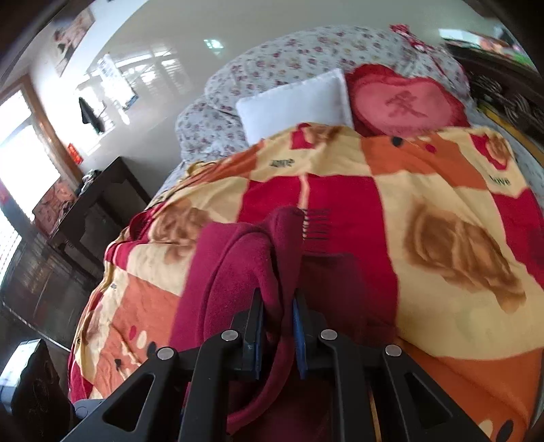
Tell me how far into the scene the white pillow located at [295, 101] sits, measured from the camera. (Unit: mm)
570
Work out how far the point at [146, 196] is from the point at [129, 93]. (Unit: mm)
1017
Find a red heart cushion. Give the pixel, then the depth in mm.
[404, 101], 443mm
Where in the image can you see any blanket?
[442, 238]
